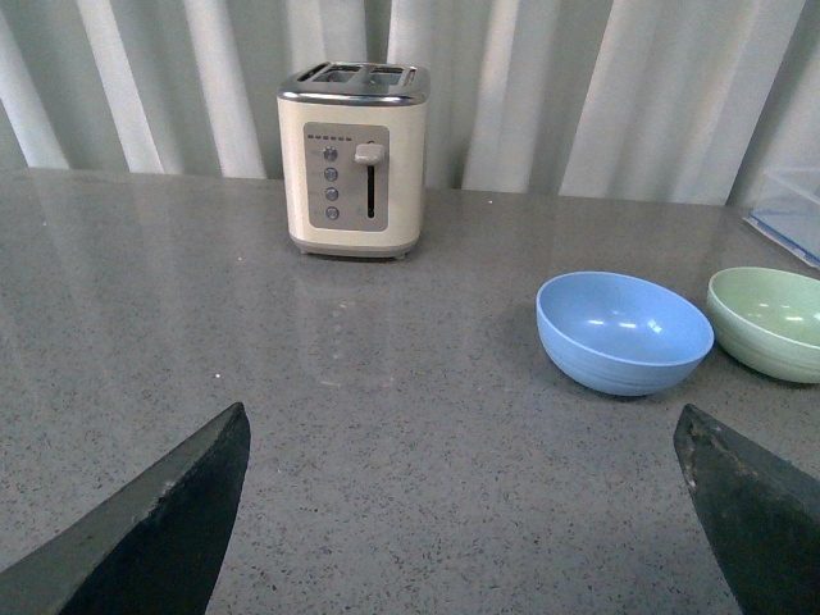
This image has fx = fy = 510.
**I need to line up with the blue bowl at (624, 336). How far sideways? Roughly is fine. Spell it out.**
Eighteen centimetres right

**Still short of the blue bowl after the jaws advance 10 centimetres straight ahead?**
Yes

